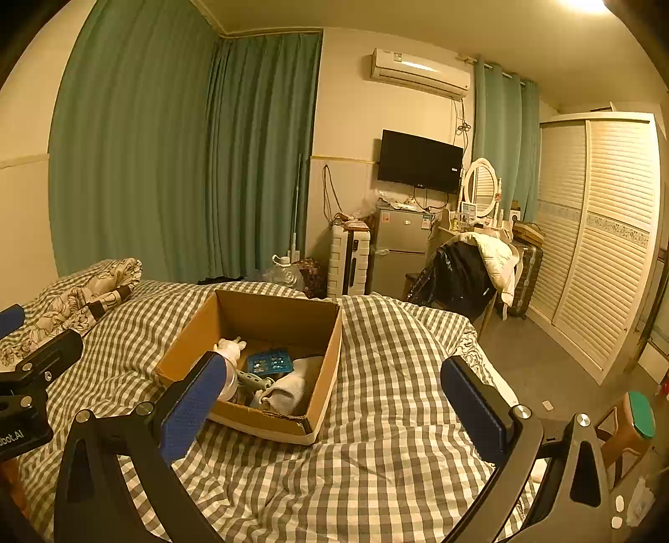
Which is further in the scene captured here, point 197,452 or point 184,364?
point 184,364

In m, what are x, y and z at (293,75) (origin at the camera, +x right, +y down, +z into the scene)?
(-0.359, -1.794, 1.712)

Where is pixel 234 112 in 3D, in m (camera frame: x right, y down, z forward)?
(-0.884, -1.490, 1.815)

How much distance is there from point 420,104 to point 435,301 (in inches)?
69.16

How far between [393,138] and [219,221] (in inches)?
66.17

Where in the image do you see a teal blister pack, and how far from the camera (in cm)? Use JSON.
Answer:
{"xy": [269, 362], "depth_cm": 38.1}

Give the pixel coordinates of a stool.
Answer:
[631,425]

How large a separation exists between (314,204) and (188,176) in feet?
3.566

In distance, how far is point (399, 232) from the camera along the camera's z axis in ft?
5.944

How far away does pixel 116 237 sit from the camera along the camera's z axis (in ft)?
3.186

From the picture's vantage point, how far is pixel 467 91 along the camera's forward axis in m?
1.599

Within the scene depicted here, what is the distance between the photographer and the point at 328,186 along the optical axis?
206.5 cm

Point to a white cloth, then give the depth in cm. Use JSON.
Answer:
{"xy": [289, 386], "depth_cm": 28.4}

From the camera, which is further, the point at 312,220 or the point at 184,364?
the point at 312,220

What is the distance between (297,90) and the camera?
5.817ft

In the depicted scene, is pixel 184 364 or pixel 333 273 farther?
pixel 333 273

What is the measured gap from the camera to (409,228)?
1.811 metres

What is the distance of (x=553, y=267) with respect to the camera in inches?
68.65

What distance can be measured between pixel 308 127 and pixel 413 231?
48.29 inches

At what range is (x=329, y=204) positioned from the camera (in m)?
2.117
